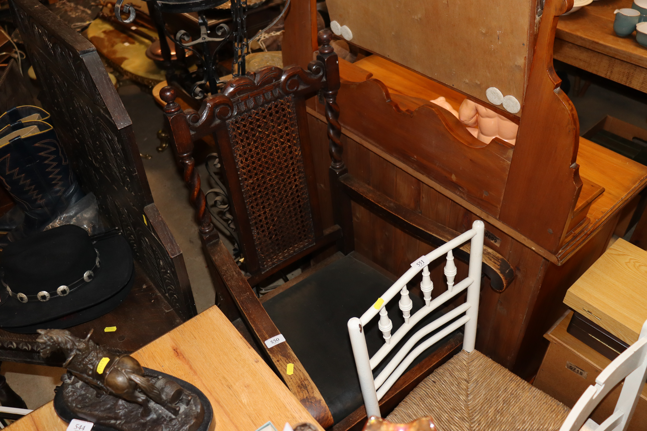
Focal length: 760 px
The black leather seat at 329,330: how wide? Reply in plain English.
I'd estimate 1.6 ft.
Any idea how wide the wooden chair arm at 425,229 is? Reply in plain English.
Approximately 0.2 ft.
Length of the caned chair back panel at 268,163? Reply in plain English.
It's about 1.7 ft long.
How far from the camera would you say the black leather seat at 329,330 is? Reply in plain English.
Approximately 6.7 ft.
